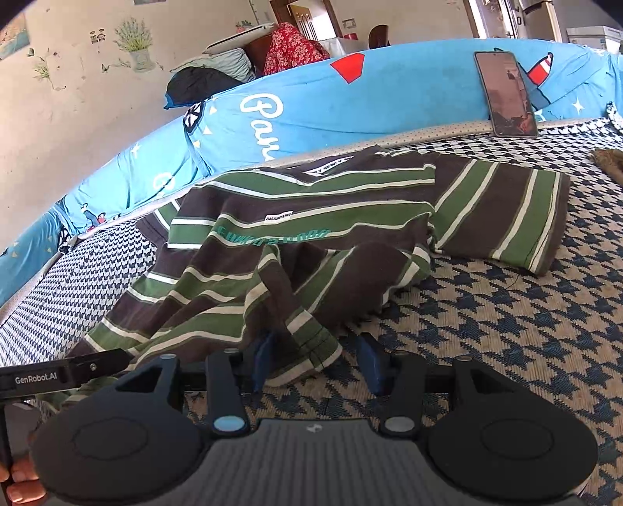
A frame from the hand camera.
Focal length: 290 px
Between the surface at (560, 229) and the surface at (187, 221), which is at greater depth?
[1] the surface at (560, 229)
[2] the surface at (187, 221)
2
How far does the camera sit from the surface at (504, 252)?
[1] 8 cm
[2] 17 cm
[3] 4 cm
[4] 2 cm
2
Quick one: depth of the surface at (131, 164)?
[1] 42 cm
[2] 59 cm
2
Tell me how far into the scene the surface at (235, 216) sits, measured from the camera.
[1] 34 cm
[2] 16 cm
1
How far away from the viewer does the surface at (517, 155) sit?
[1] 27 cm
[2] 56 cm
1
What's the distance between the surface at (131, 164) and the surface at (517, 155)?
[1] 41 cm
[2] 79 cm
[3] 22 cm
2
